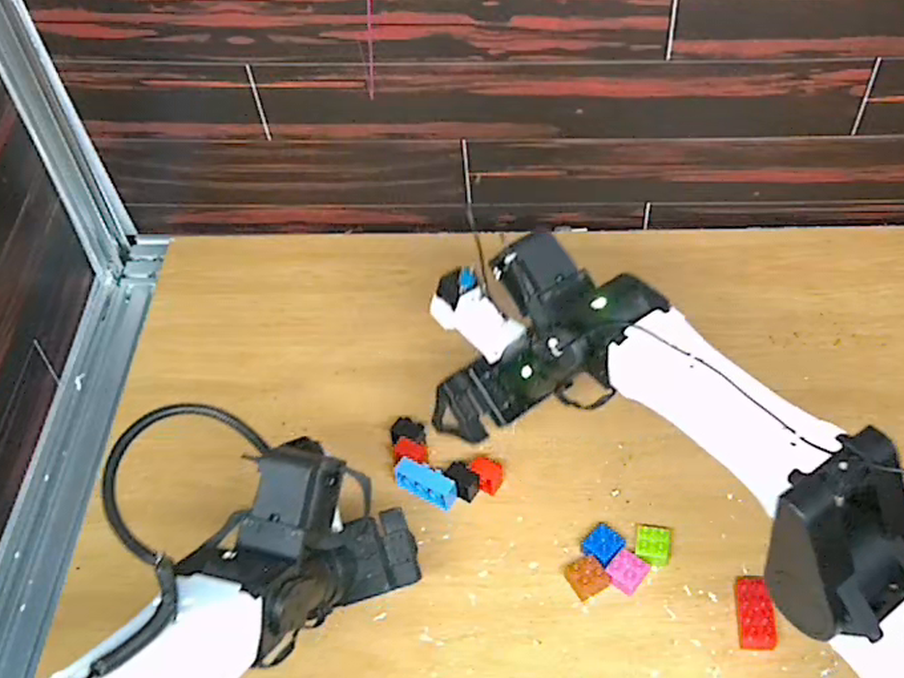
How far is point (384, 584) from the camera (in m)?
0.81
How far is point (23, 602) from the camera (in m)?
0.96
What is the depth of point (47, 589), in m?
0.97
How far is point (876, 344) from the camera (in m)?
1.14
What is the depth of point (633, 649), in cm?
90.7
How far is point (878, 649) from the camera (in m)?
0.65
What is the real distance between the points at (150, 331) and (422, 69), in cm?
45.4
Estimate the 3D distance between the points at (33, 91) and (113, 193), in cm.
18.8
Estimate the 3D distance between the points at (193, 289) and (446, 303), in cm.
46.2
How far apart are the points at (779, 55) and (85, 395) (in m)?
0.86
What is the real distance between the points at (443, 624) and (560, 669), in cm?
11.7
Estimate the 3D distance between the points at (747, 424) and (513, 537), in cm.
37.9
